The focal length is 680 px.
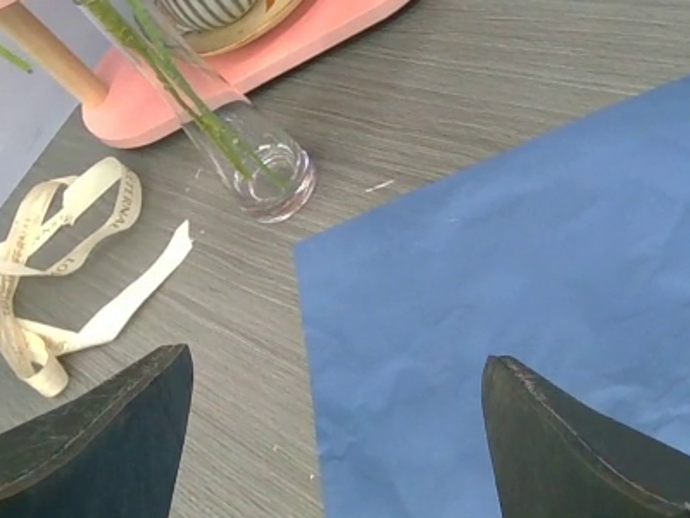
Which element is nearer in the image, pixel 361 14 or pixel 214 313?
pixel 214 313

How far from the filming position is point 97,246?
615 millimetres

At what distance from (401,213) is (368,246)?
0.108ft

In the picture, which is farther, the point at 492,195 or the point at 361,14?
the point at 361,14

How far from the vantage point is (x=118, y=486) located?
0.103 m

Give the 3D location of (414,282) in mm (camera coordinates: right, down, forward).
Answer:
(46, 16, 449)

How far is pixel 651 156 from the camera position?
418 millimetres

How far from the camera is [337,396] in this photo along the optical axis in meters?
0.432

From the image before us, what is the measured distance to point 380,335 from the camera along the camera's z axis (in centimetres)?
44.0

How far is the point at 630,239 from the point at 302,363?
0.726 ft

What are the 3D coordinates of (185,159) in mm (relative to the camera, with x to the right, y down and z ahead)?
(-145, -90, 620)

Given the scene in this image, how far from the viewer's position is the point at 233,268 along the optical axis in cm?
52.7

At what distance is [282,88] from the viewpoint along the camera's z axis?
1.988 ft

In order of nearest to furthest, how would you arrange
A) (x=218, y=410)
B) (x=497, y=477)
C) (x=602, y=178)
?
(x=497, y=477)
(x=602, y=178)
(x=218, y=410)

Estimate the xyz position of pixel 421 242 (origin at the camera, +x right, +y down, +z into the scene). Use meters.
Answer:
(0.052, -0.011, 0.462)

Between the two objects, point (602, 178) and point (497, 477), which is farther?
point (602, 178)

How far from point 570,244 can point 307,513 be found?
0.228m

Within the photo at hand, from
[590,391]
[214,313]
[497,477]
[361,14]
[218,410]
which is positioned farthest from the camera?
[361,14]

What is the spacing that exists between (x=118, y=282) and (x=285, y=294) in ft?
0.570

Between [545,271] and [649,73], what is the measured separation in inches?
6.16

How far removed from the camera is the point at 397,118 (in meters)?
0.529

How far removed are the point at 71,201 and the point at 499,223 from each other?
1.380 feet

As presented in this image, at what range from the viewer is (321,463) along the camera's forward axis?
41.2cm
